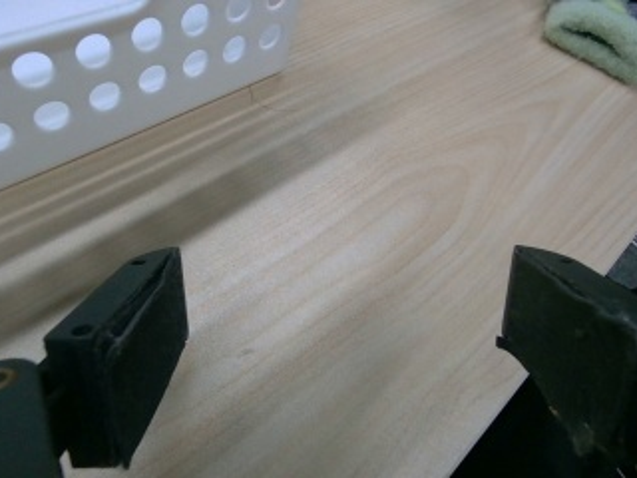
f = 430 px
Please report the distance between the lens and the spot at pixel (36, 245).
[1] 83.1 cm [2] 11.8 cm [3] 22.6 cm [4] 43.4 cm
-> 2
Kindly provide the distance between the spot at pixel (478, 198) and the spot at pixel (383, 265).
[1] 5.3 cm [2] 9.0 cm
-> 1
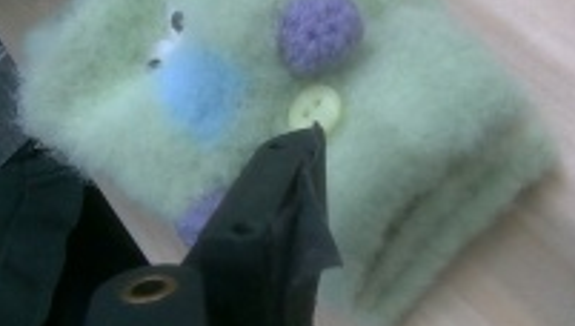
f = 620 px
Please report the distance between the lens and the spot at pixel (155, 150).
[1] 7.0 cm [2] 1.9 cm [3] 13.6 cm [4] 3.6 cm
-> 3
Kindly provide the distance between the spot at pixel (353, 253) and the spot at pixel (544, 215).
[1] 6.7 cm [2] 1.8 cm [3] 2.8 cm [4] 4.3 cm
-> 4
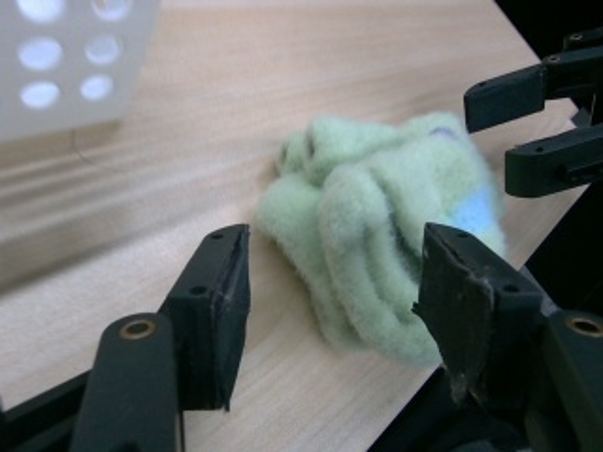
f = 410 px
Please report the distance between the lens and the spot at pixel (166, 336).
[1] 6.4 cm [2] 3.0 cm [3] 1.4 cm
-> 1
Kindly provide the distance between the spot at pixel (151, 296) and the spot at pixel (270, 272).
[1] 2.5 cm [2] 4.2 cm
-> 2
